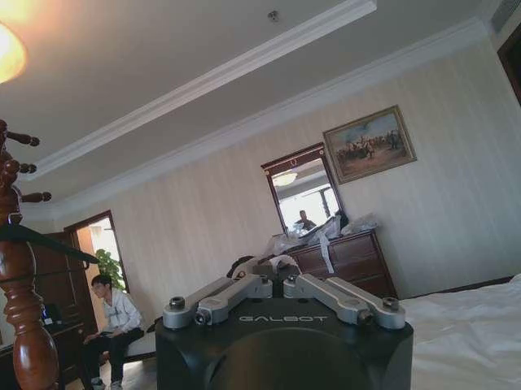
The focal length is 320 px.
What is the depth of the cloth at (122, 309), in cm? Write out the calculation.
Physical span ≈ 43.2 cm
Endpoints: (122, 291), (123, 330)
Span in pixels = sqrt((123 - 122)^2 + (330 - 291)^2) = 39 px
Distance from the camera = focal length * physical span / span in pixels = 320 * 43.2 / 39 = 354.5 cm
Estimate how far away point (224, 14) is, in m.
2.213
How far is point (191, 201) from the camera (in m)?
4.124
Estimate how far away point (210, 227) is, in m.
4.022
